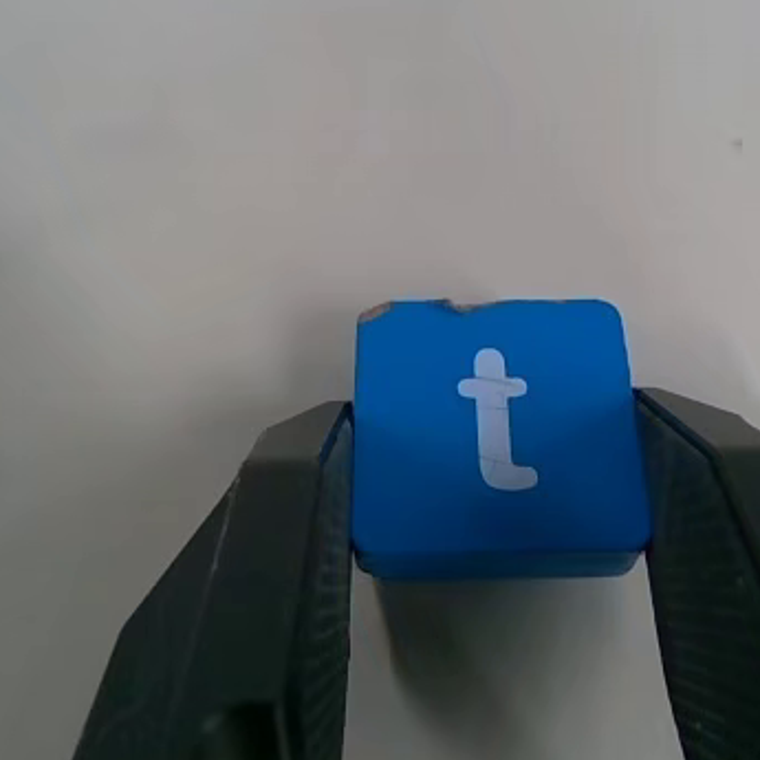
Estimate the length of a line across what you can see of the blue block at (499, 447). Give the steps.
Physical size ≈ 3.1 cm
Endpoints: (498, 306), (501, 577)
Size in the image = √((501 - 498)² + (577 - 306)²) = 271 px
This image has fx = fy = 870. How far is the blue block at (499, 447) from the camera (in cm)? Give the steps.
Distance from the camera = focal length × physical size / size in the image = 870 × 3.1 / 271 = 10.0 cm
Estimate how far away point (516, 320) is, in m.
0.102
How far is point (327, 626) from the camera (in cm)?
7.1
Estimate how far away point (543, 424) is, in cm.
9.6
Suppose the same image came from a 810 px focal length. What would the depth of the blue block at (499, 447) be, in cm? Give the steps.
Distance from the camera = focal length × physical size / size in the image = 810 × 3.1 / 271 = 9.3 cm
